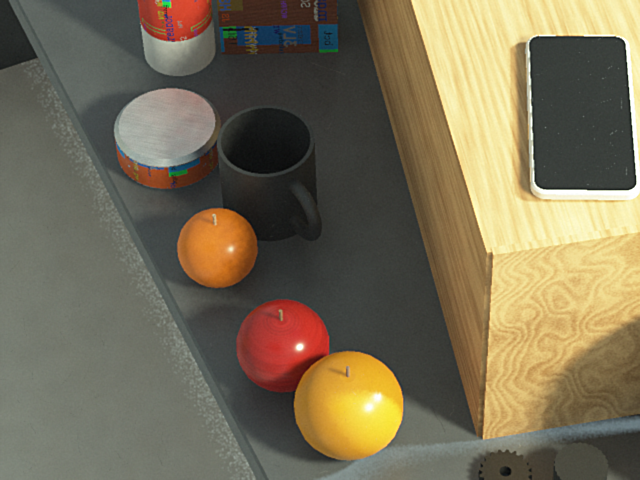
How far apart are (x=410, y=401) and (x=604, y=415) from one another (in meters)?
0.140

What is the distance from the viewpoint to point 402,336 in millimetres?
1546

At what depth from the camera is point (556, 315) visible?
54.58 inches

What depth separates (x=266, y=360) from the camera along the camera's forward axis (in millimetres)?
1474

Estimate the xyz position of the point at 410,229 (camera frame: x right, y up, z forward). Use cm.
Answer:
(7.1, 0.8, 161.3)

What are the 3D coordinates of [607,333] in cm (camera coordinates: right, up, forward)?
(19.6, -6.4, 141.2)

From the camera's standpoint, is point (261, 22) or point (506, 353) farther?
point (261, 22)

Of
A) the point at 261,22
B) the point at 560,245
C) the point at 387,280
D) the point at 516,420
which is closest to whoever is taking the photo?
the point at 560,245

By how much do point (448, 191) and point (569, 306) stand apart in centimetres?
12.6

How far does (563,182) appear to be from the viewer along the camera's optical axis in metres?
1.352

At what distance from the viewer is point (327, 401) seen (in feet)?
4.690

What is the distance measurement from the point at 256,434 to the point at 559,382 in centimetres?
22.2

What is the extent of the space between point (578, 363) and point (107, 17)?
569mm

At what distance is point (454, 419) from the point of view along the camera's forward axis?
1.496 meters

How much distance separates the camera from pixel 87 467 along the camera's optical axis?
7.738ft

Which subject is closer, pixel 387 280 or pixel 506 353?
pixel 506 353

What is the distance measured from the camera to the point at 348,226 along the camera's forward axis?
1.616 meters
